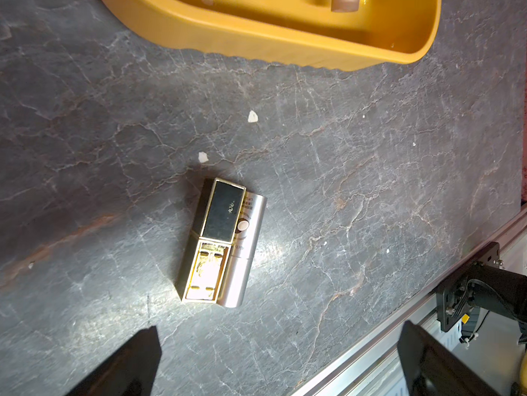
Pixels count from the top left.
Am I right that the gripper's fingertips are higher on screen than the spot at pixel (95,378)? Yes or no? Yes.
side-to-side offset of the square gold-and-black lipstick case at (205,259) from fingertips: Left: 47mm.
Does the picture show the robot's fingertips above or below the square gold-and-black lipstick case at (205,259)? Below.
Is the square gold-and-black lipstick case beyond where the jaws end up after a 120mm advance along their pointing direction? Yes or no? No.
